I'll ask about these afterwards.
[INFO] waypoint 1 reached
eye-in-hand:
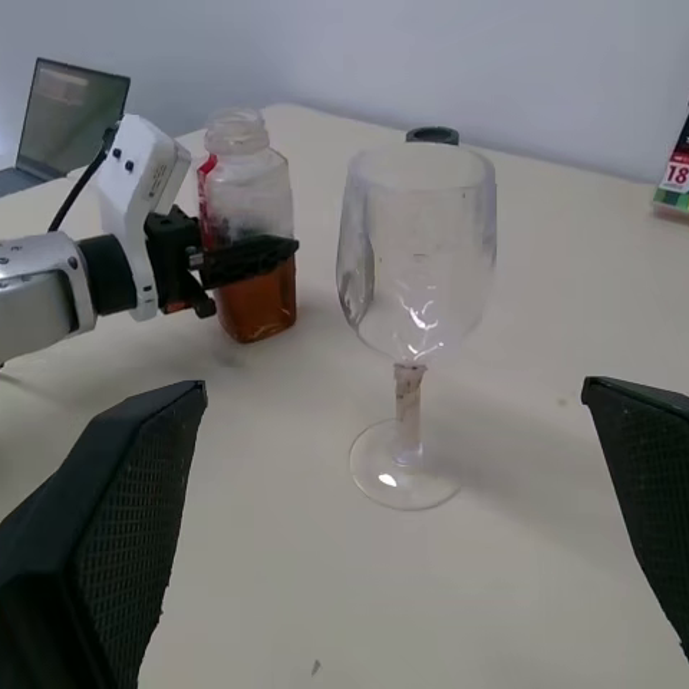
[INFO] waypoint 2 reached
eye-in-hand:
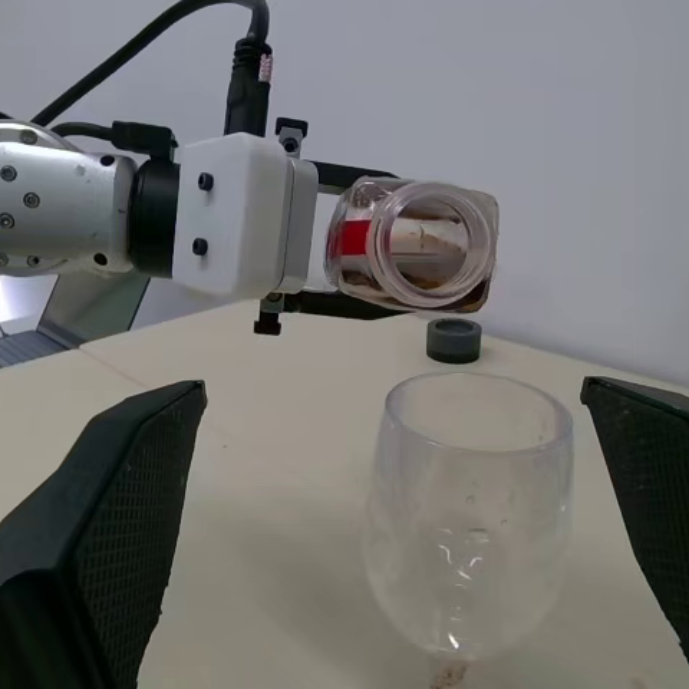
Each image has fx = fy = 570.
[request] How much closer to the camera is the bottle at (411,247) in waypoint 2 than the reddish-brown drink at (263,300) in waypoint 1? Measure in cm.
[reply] 23 centimetres
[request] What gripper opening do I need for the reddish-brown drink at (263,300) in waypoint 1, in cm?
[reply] Approx. 6 centimetres
